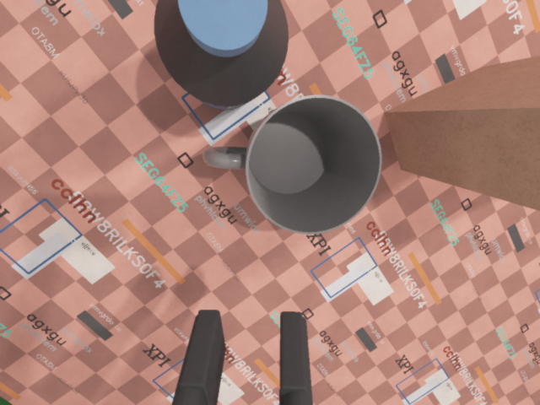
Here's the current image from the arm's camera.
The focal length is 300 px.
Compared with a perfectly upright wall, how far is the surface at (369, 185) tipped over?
3 degrees.
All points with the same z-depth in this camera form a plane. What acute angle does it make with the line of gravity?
72 degrees.
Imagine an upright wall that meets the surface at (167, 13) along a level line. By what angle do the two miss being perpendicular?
57 degrees.
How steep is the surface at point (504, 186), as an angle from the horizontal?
90 degrees.
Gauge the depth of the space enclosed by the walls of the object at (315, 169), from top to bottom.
3.1 inches.
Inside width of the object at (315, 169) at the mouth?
3.3 inches.
